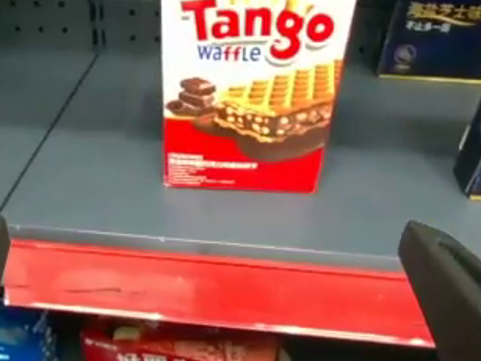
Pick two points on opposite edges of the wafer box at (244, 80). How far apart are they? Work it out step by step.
Real size: about 9.9 cm
Edge pixels: (163, 80), (340, 80)
Size in pixels = 340 - 163 = 177 px
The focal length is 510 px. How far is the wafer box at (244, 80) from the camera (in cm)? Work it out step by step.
Distance = focal length * real size / size in pixels = 510 * 9.9 / 177 = 28.5 cm
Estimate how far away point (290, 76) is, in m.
0.285
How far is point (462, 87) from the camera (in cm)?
46.4
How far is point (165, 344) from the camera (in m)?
0.612
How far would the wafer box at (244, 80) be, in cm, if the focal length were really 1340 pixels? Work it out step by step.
Distance = focal length * real size / size in pixels = 1340 * 9.9 / 177 = 74.9 cm
